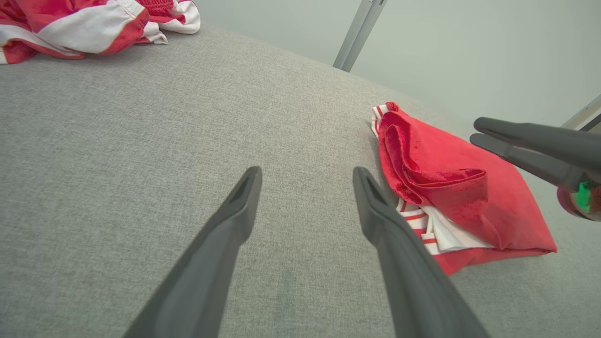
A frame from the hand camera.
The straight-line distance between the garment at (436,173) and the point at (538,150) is 3.2 in.
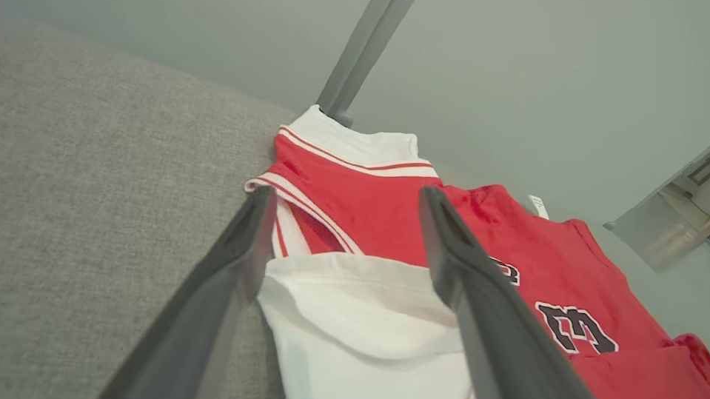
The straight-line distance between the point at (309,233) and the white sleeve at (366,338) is 2.6 in.
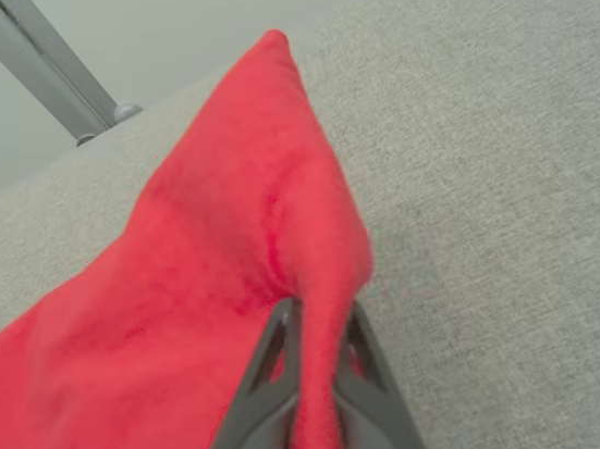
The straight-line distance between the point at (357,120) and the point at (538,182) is 3.7 in.
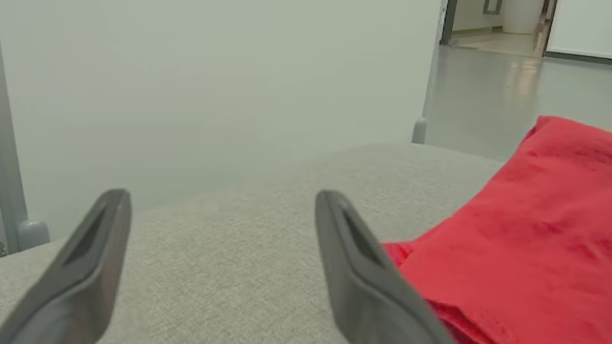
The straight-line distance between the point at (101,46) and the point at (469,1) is 158.7 in.
